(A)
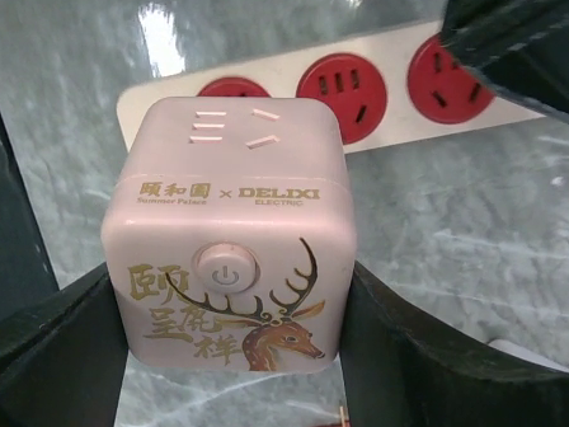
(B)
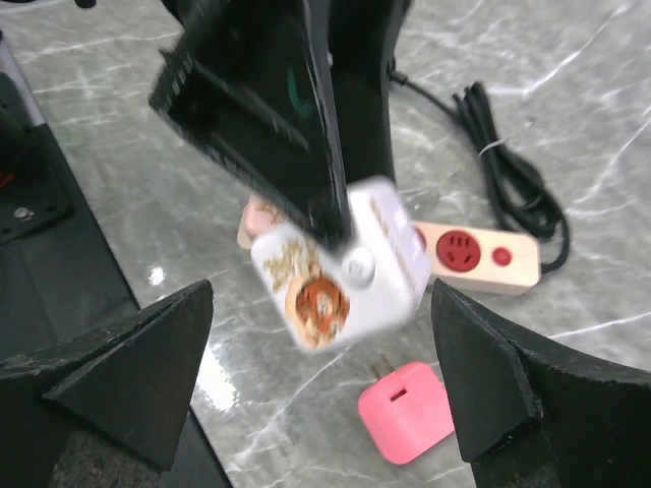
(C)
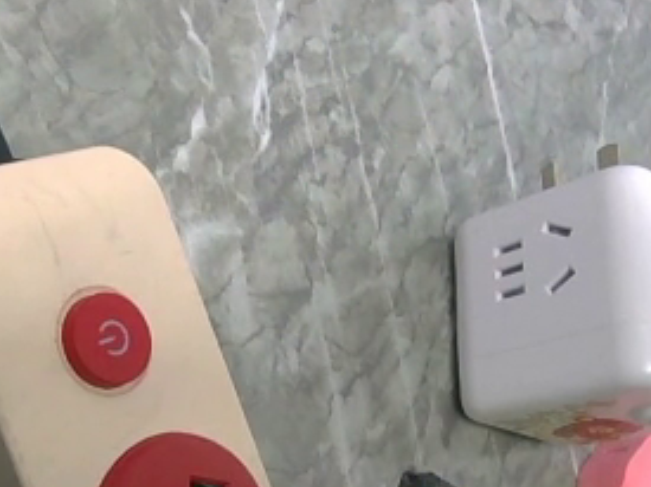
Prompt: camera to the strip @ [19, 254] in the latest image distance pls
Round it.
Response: 13 cm

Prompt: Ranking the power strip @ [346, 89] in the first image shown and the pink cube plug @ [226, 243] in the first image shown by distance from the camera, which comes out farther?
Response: The power strip

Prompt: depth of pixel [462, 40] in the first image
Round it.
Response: 11 cm

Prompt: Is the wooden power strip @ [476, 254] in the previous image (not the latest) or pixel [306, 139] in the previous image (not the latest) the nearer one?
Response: Pixel [306, 139] in the previous image (not the latest)

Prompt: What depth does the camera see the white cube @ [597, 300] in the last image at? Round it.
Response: 23 cm

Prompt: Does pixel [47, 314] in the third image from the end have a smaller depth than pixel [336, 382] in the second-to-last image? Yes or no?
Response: Yes

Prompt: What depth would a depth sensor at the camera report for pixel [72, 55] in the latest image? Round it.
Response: 19 cm

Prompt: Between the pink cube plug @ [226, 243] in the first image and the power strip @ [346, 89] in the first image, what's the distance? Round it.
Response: 12 cm

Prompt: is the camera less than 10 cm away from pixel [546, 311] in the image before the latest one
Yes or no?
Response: No

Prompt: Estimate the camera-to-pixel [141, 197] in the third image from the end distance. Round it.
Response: 11 cm

